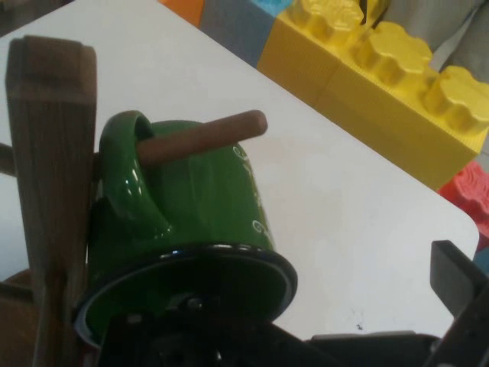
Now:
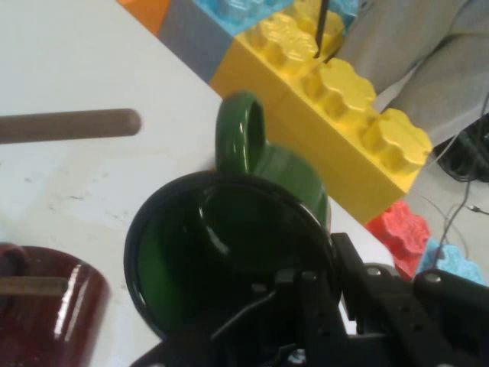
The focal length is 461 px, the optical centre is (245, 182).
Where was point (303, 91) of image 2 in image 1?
[354, 61]
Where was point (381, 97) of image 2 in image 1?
[437, 55]
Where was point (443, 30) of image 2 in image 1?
out of view
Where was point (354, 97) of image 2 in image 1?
[410, 59]
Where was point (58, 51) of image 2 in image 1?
[110, 61]
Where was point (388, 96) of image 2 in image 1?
[444, 53]
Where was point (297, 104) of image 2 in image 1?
[349, 76]
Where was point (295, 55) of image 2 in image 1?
[340, 25]
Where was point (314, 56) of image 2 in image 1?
[361, 23]
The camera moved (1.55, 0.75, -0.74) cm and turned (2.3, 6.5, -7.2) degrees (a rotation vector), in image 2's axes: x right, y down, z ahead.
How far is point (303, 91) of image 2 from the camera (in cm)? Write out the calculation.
Same point in image 1: (354, 61)
Lens distortion: small
Without the rotation = (354, 61) rotated by (-2.3, -6.5, 7.2) degrees = (312, 94)
Shift in x = 312 - 303 = 9 px, too small to triangulate
Depth ≈ 90.0 cm
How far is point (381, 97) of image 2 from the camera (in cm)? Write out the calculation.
Same point in image 1: (437, 55)
Lens distortion: small
Without the rotation = (437, 55) rotated by (-2.3, -6.5, 7.2) degrees = (389, 100)
Shift in x = 389 - 381 = 8 px, too small to triangulate
Depth ≈ 109.4 cm
